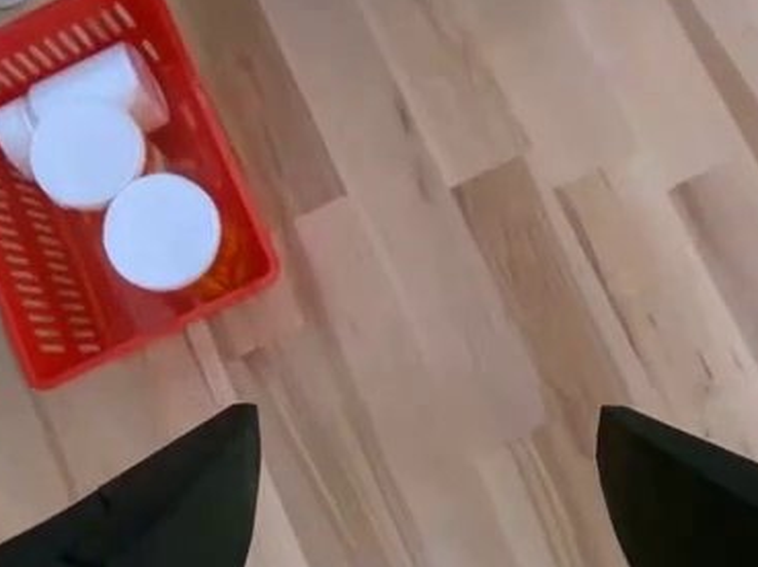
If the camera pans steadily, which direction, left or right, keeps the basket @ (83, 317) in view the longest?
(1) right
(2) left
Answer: 2
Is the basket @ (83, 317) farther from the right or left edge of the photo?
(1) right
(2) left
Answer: 1
